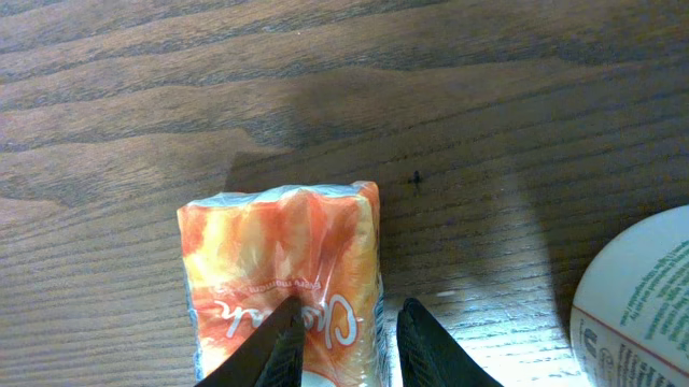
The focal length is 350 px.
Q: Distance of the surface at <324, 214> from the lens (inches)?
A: Roughly 3.2 inches from the viewpoint.
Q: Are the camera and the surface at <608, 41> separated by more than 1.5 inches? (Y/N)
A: Y
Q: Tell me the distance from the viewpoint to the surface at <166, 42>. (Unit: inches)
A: Looks like 4.4 inches.
